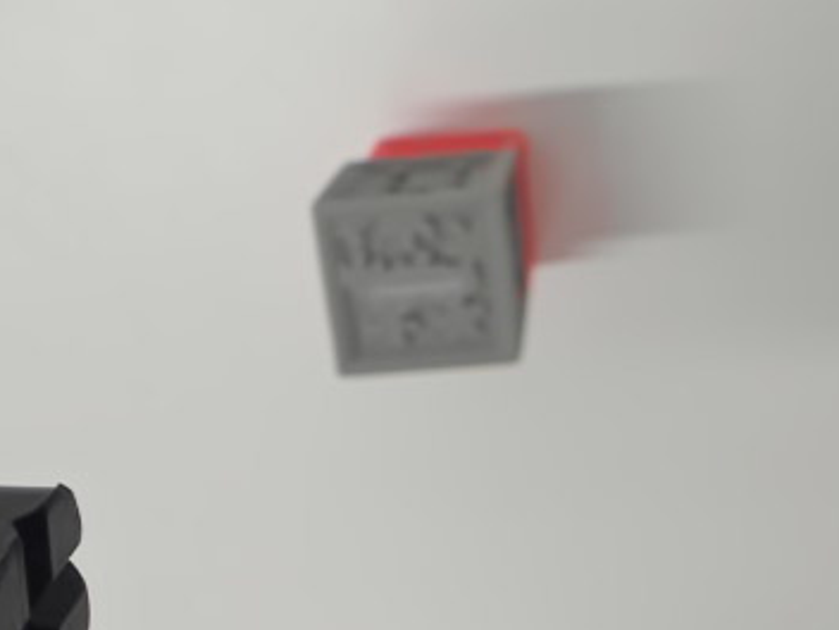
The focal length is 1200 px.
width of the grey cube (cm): 5.7
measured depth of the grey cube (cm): 34.5
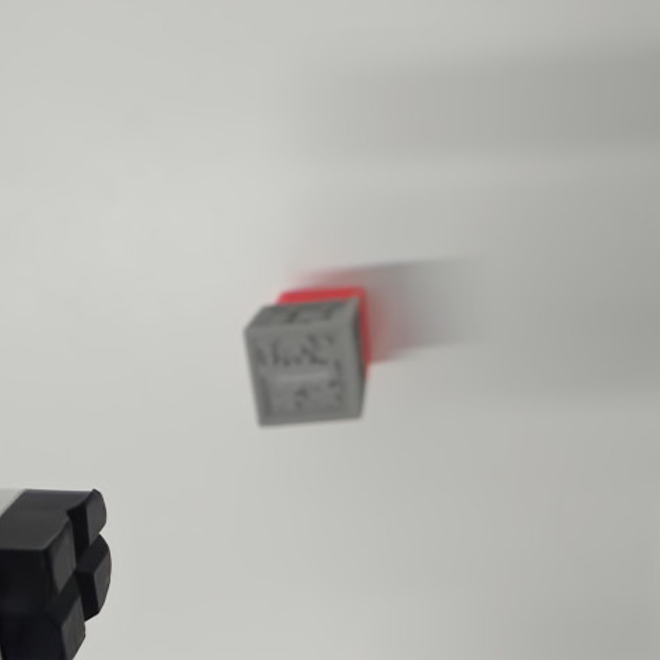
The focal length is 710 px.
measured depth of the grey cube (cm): 35.9
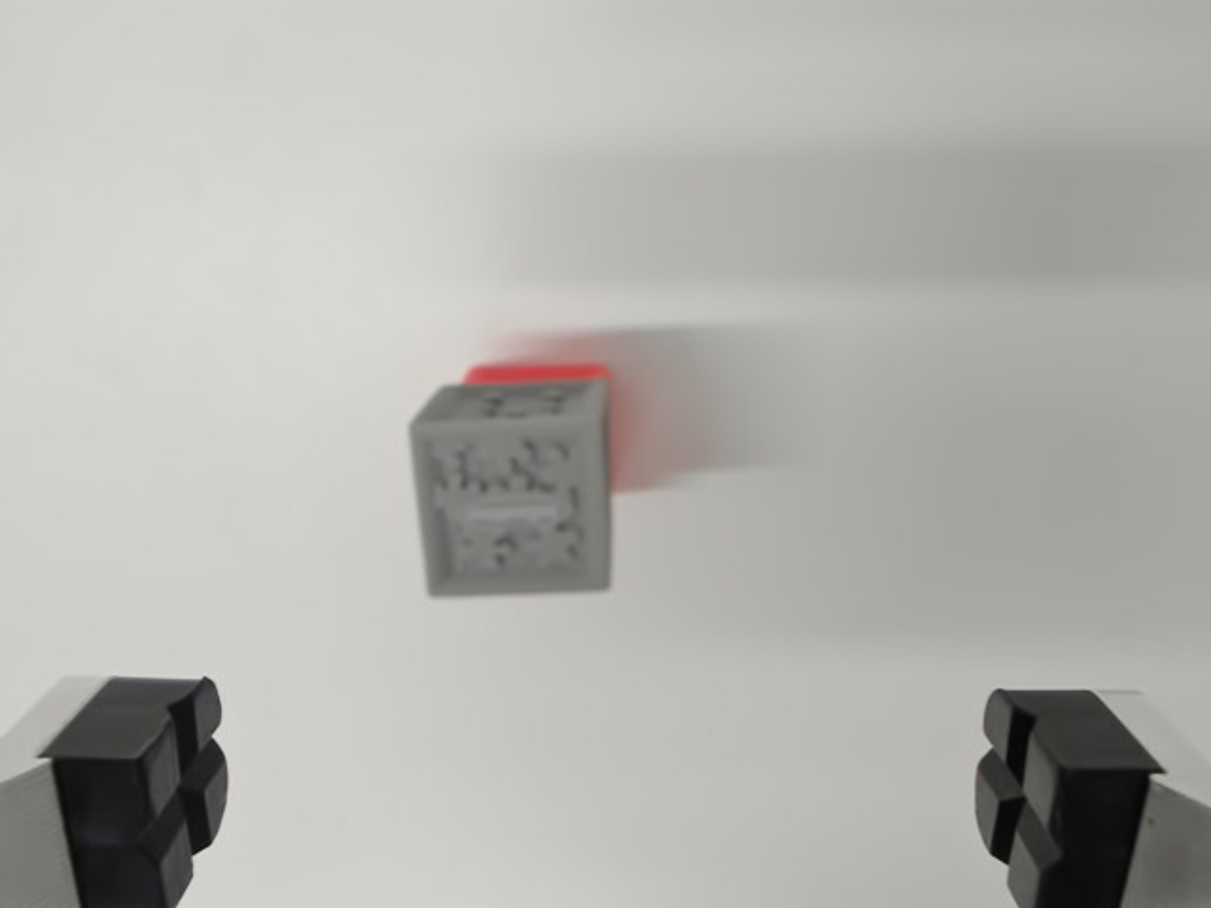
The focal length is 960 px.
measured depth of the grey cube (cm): 27.3
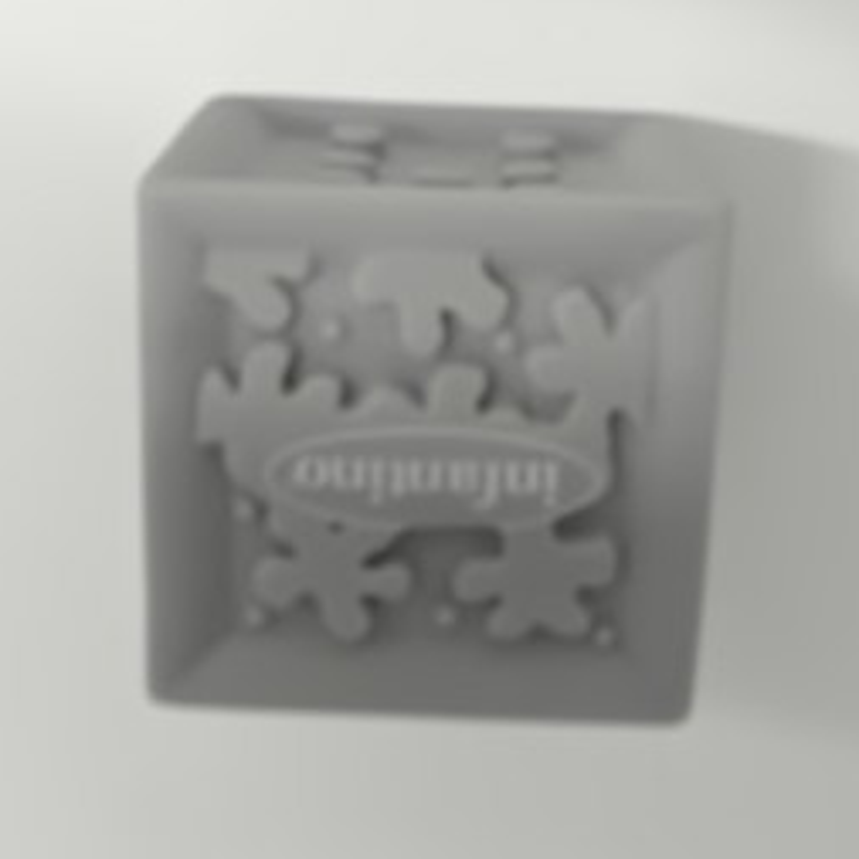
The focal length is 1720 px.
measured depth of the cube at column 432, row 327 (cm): 15.8
